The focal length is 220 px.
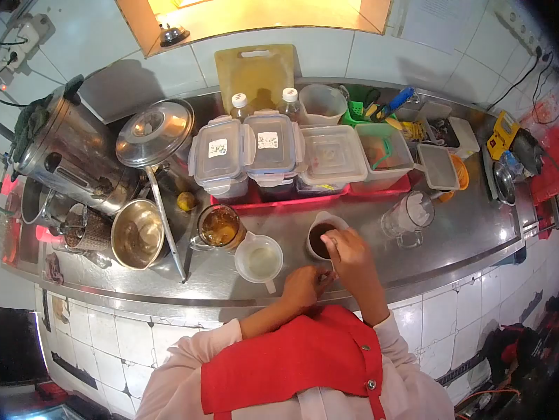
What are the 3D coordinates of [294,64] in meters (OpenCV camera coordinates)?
(0.044, -0.367, 0.454)

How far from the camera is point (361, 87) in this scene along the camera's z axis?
0.502m

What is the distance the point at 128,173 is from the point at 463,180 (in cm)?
102.3

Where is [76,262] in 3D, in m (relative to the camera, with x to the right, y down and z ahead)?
(-0.747, 0.199, 0.514)

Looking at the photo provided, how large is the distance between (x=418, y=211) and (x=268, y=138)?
14.56 inches

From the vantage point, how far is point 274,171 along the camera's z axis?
39.9 cm

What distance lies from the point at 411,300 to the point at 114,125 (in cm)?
190.4

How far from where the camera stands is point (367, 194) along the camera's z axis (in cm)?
53.2

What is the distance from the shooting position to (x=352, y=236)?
1.176ft

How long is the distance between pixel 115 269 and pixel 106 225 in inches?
5.54

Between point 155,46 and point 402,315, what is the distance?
6.350 feet

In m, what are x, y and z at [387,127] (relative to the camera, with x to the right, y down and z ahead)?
(0.297, -0.221, 0.505)

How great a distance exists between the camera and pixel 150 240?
1.793ft

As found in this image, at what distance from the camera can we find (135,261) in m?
0.500

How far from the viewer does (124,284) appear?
0.501 meters

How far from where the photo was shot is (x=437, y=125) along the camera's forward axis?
0.581 meters

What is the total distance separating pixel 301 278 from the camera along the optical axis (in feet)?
1.295

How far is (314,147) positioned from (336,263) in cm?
24.9
